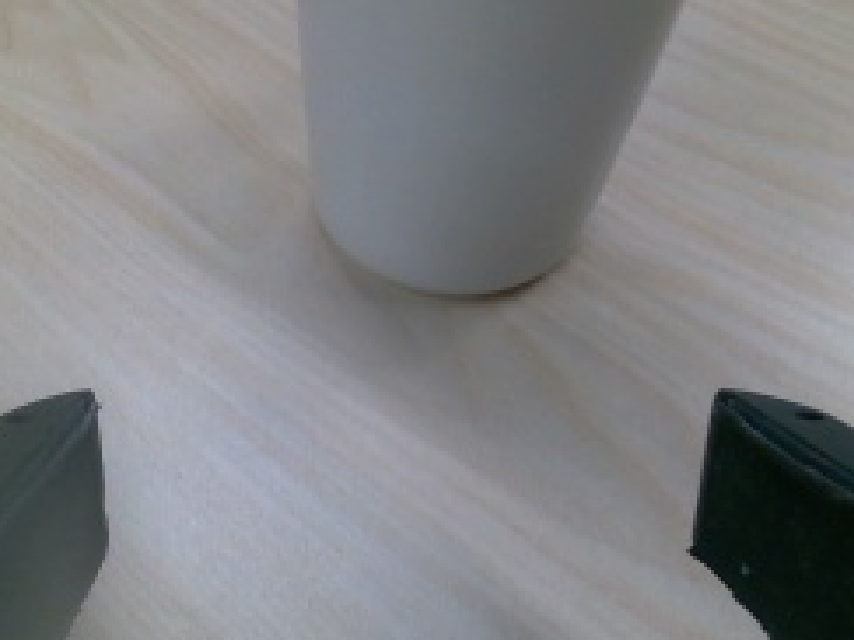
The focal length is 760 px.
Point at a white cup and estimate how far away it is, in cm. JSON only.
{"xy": [477, 64], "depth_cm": 12.3}
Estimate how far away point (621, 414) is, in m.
0.166
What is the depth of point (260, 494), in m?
0.156
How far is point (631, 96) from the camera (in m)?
0.139
